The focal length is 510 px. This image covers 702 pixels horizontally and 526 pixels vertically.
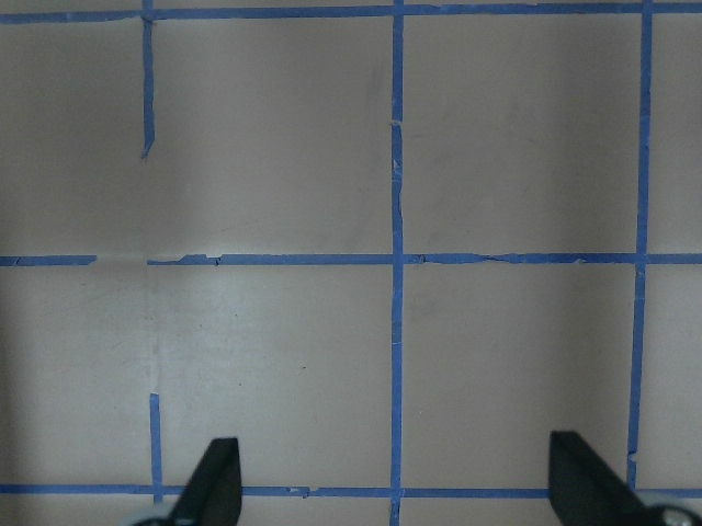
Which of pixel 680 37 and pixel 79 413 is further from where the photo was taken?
pixel 79 413

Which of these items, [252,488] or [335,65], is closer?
[335,65]

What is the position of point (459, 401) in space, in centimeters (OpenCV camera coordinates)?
(10.7, 14.0, 51.6)

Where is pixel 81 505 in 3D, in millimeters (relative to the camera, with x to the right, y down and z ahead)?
(-286, 256, 534)

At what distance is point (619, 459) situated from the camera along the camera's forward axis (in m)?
0.516

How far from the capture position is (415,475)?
0.523 metres

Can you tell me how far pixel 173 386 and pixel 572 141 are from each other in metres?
0.466

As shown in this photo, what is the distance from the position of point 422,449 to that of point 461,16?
43.0cm

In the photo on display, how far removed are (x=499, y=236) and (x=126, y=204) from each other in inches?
14.67

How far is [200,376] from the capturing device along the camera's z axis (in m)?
0.521

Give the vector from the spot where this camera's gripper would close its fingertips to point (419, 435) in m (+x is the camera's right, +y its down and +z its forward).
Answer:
(0.056, 0.118, 0.360)

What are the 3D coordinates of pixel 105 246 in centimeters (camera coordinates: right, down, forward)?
(-24.9, -1.7, 51.4)

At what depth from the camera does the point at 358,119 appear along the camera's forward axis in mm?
499

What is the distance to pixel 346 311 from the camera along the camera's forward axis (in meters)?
0.513

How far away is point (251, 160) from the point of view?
0.505 m

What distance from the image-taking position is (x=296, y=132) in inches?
19.74

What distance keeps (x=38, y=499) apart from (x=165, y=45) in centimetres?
48.7

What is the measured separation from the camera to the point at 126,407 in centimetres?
52.5

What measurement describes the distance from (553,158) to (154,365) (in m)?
0.449

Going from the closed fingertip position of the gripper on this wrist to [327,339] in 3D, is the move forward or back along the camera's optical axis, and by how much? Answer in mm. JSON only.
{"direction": "forward", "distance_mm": 355}

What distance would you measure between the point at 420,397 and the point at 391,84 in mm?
312

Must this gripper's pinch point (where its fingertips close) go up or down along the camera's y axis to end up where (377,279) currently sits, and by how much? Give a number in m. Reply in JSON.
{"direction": "up", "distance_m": 0.041}

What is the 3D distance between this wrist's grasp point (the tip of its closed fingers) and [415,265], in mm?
356

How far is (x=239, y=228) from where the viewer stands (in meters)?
0.510
